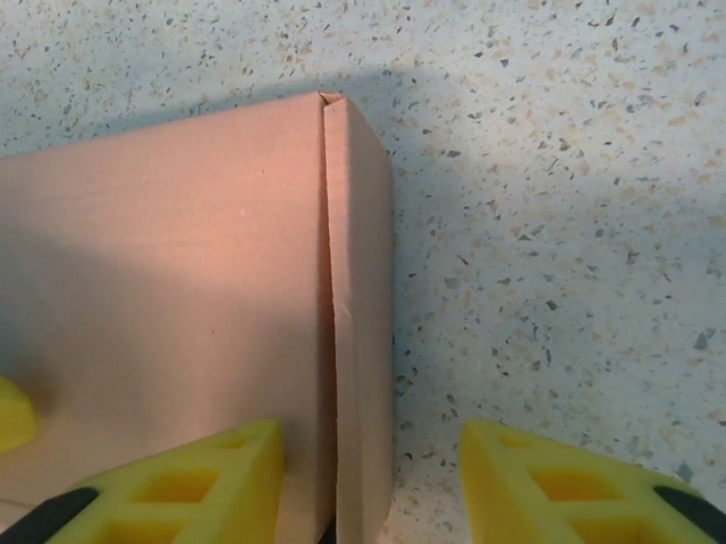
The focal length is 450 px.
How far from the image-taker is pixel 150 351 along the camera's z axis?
110 mm

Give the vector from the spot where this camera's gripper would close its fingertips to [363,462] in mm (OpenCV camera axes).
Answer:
(-2, 5, 0)

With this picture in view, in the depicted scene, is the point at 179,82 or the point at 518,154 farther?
the point at 179,82

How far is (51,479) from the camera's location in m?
0.12

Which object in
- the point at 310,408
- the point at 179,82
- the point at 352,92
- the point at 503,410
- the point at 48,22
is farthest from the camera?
the point at 48,22

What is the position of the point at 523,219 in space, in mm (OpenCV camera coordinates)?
(45, -16, 125)

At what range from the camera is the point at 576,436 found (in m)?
0.11

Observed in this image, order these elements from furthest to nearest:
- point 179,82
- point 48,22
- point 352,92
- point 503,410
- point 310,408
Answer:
point 48,22, point 179,82, point 352,92, point 503,410, point 310,408

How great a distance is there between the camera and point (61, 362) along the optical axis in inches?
4.71

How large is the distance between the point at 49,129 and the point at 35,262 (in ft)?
0.36

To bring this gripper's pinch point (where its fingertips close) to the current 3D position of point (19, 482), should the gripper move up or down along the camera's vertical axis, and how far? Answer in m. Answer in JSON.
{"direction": "down", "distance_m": 0.022}

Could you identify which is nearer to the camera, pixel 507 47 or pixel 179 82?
pixel 507 47

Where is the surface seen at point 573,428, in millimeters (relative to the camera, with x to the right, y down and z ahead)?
(53, 39, 113)

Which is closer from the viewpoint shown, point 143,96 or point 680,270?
point 680,270

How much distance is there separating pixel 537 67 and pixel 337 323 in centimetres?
9.7

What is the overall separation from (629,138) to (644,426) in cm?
7.5

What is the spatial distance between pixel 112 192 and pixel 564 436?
0.14m

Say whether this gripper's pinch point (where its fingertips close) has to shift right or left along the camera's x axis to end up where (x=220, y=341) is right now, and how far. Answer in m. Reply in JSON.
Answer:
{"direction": "left", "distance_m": 0.035}

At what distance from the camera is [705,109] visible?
0.371ft

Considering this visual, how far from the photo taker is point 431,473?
12.3cm

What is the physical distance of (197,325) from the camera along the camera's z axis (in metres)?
0.11

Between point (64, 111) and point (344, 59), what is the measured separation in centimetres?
13.7

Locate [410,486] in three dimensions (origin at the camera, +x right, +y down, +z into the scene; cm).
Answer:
(1.3, 5.9, 12.4)

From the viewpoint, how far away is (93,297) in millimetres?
118

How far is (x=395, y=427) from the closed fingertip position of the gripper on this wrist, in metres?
0.04

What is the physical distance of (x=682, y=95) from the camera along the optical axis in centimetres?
11.5
